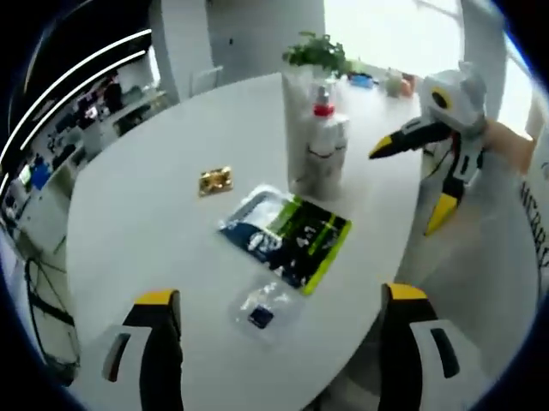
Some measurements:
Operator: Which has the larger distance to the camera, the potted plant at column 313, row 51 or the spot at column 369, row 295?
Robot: the potted plant at column 313, row 51
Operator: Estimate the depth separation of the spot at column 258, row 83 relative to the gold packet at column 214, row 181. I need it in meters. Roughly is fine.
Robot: approximately 0.64 m
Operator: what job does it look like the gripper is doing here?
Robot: probably handling small items on a table
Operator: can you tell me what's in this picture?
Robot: it's a wide-angle view of a white table in a bright office, with a shiny gold item, a black and green packet, a small clear bag, a whitish bottle and a leafy plant on it, plus gripper jaws with yellow tips around the edges.
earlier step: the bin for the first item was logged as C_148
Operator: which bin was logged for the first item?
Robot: C_148
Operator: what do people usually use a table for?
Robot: it gives you a flat surface to put things on, work at or eat at.
